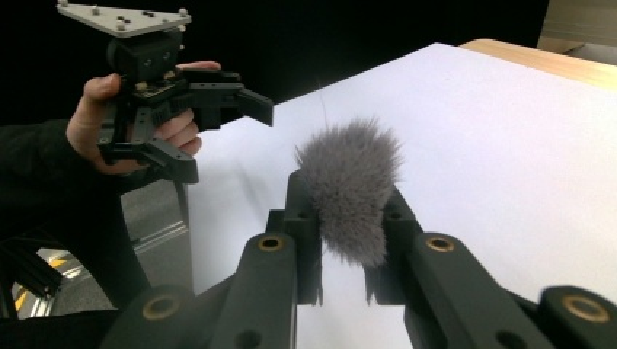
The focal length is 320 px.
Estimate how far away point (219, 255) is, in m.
0.312
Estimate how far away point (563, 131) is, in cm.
32.8
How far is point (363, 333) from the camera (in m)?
0.221
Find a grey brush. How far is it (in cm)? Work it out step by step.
Pixel: (348, 159)
Opposite edges: (315, 210), (393, 182)
Apparent span = √((393 - 315)² + (210 - 182)²) = 83 px
Actual span ≈ 2.2 cm
Distance from the camera = focal length × actual span / apparent span = 320 × 2.2 / 83 = 8.5 cm
